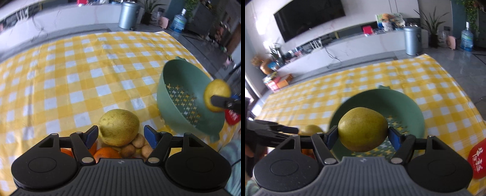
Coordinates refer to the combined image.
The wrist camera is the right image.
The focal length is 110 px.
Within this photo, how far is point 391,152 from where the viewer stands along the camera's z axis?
23.8 cm

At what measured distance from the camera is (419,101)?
0.316 m

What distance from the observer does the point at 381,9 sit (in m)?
1.289

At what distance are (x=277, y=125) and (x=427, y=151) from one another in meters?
0.313

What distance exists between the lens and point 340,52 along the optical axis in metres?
1.583

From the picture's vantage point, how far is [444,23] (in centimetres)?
129.6

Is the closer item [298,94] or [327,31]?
[298,94]

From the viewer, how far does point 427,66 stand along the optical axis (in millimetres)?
433

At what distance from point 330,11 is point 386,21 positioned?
2.778ft

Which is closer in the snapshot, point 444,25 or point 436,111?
point 436,111

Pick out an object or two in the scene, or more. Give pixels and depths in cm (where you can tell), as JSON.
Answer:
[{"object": "red mug", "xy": [477, 160]}, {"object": "grey floor", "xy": [463, 63]}, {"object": "green colander", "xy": [407, 109], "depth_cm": 24.4}, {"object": "large yellow-green pear", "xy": [362, 129], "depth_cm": 11.4}]

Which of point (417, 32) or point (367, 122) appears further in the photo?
point (417, 32)

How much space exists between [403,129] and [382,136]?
167 mm

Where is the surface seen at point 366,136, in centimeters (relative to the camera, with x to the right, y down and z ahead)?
(0.2, 3.6, 11.4)

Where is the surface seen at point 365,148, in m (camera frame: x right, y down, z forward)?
(0.002, 0.052, 0.118)

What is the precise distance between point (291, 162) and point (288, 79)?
219.1 centimetres

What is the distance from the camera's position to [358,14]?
53.13 inches

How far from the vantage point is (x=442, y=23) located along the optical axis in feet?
4.286
